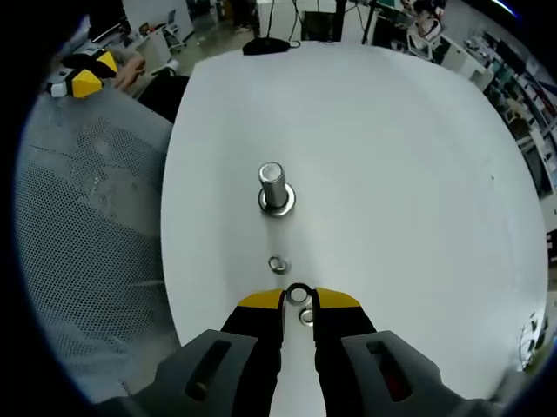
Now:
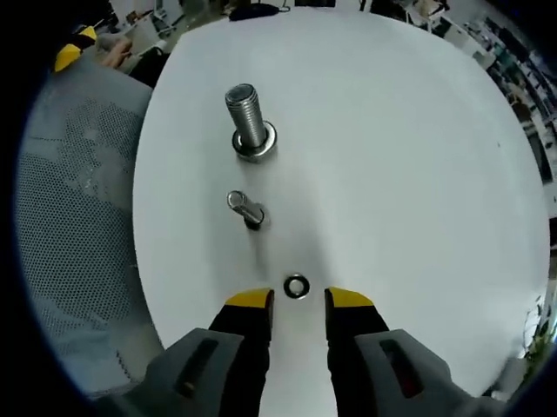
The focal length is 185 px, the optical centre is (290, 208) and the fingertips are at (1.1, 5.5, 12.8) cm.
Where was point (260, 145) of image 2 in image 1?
[282, 205]
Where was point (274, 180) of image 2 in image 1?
[293, 231]
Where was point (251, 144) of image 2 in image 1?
[274, 205]
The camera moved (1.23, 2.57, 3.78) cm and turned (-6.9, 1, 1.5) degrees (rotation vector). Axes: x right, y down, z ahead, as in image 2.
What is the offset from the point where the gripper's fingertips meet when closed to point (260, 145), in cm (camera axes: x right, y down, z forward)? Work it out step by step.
Same point in image 1: (282, 205)
Lens distortion: too large to triangulate
Depth by eye ≈ 13.7 cm
Right of the camera ≈ -2.4 cm
Down from the camera ≈ -4.9 cm
Offset = (right, down, depth) − fingertips = (-2.4, -4.9, 13.7) − (1.1, 5.5, 12.8) = (-3.5, -10.4, 0.9) cm
Between the fingers? no
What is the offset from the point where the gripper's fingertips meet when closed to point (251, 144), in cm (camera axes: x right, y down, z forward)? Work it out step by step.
Same point in image 1: (274, 205)
Lens distortion: too large to triangulate
Depth by eye ≈ 13.3 cm
Right of the camera ≈ -3.0 cm
Down from the camera ≈ -4.9 cm
Offset = (right, down, depth) − fingertips = (-3.0, -4.9, 13.3) − (1.1, 5.5, 12.8) = (-4.1, -10.4, 0.5) cm
Between the fingers? no
